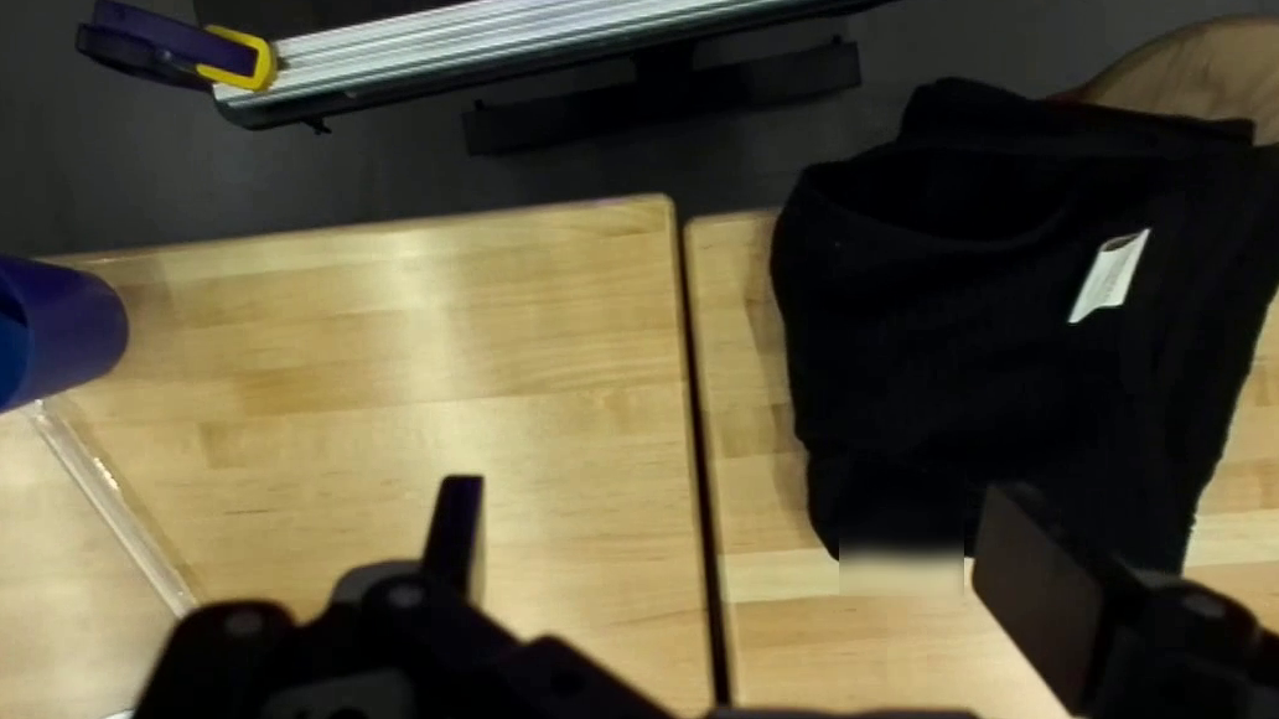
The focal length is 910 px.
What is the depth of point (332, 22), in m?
0.503
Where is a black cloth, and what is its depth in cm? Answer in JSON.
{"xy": [963, 392], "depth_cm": 40.8}
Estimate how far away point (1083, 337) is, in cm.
40.8
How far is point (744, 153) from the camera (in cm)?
142.6
